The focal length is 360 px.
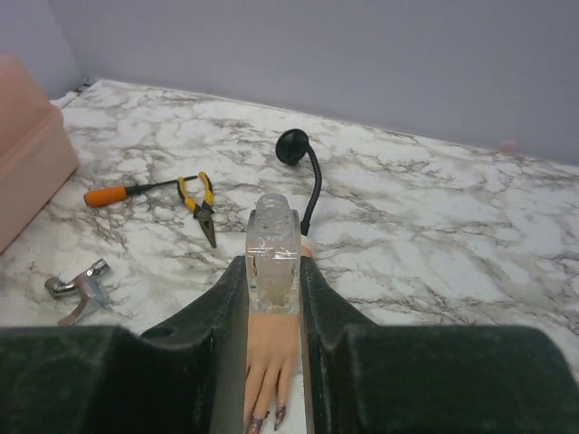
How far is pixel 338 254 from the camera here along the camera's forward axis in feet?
1.756

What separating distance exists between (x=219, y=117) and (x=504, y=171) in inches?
22.64

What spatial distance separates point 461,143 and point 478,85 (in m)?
0.121

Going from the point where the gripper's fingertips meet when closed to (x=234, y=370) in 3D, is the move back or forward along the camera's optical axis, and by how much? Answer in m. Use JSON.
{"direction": "back", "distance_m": 0.050}

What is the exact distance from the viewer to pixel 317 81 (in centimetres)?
71.3

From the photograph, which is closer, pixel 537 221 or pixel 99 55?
pixel 537 221

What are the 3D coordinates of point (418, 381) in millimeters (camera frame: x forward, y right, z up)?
(31, 11, -14)

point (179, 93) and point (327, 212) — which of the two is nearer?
point (327, 212)

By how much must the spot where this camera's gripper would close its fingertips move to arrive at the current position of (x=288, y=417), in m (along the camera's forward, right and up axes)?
(0.246, 0.002, -0.203)

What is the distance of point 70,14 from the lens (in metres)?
0.779

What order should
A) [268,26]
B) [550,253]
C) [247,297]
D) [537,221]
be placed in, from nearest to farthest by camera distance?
[247,297]
[550,253]
[537,221]
[268,26]

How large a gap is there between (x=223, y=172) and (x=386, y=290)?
354 mm

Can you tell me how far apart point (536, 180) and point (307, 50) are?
48.4 centimetres

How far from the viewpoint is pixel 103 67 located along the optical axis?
0.862 meters

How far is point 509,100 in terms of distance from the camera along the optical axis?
62.2 cm

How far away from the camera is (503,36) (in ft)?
1.806

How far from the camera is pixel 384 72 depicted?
2.150 feet

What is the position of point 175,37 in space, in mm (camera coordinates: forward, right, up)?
(738, -245, 381)

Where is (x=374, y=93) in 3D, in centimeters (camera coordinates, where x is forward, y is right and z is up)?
(69.2, 16.2, 24.5)

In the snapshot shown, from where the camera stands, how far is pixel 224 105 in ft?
2.592

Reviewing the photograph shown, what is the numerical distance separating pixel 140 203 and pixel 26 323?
233mm

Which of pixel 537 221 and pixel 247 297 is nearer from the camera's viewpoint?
pixel 247 297

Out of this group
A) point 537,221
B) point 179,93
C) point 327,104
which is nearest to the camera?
point 537,221

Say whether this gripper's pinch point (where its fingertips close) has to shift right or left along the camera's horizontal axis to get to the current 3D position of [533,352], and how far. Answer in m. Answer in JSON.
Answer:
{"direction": "right", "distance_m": 0.029}

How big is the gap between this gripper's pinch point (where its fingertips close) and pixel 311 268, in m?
0.023

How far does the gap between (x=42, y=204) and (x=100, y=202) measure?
102 mm

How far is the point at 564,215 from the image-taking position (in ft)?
1.917
